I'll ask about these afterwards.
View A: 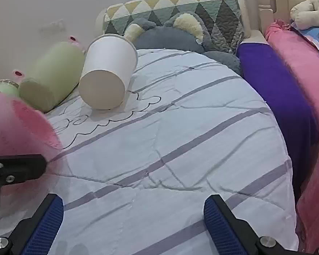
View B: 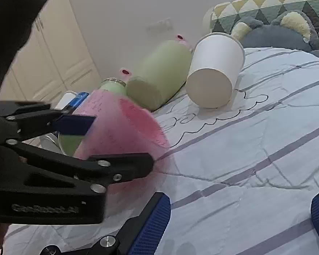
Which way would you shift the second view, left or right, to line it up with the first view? Left
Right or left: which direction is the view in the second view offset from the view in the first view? Left
